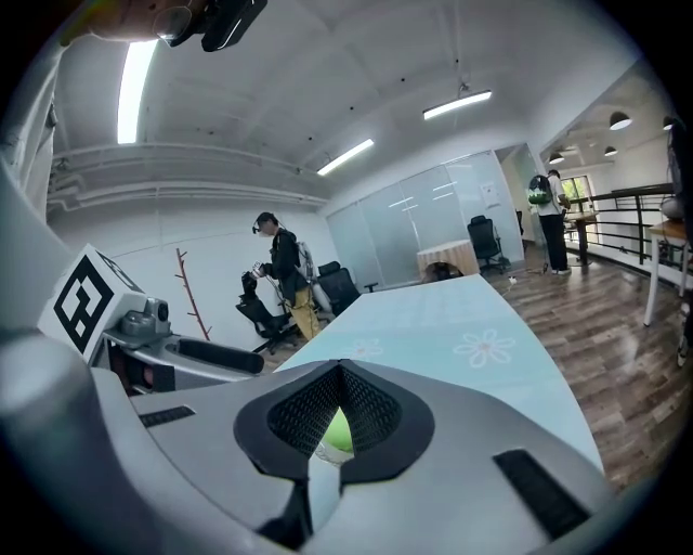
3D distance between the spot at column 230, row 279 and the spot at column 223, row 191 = 1.4 metres
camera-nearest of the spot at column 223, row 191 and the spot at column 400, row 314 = the spot at column 400, row 314
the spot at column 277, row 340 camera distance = 2.6 metres
